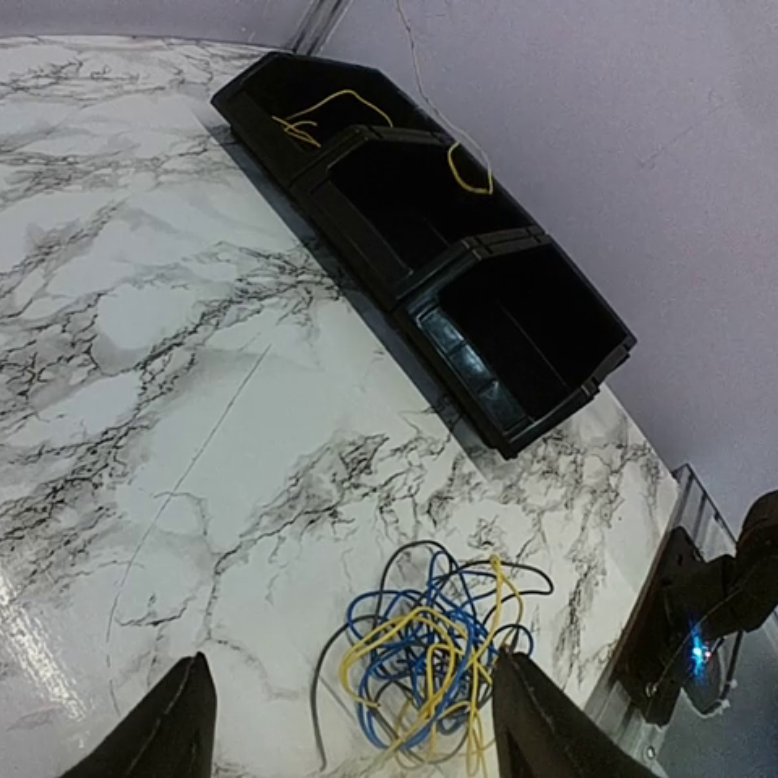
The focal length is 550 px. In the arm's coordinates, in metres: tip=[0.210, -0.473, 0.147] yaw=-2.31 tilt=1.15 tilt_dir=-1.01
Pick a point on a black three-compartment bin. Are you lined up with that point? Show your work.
Black three-compartment bin: pixel (470, 370)
Where the gripper would land, going straight down: (184, 715)
Error right in the picture ≈ 0.140 m
Error up in the picture ≈ 0.202 m
Picture right, in the arm's axes = (cos(yaw), sin(yaw)) = (cos(-2.31), sin(-2.31)) = (-0.674, -0.739)
Picture up, in the arm's axes = (-sin(yaw), cos(yaw)) = (0.739, -0.674)
Move = error right × picture right + error up × picture up = 0.140 × (-0.674, -0.739) + 0.202 × (0.739, -0.674) = (0.055, -0.240) m
Goal = tip + move = (0.210, -0.473) + (0.055, -0.240) = (0.265, -0.713) m
Distance to move = √(0.055² + (-0.240)²) = 0.246 m
Lined up (within 0.02 m)? 0.246 ≥ 0.02, so no
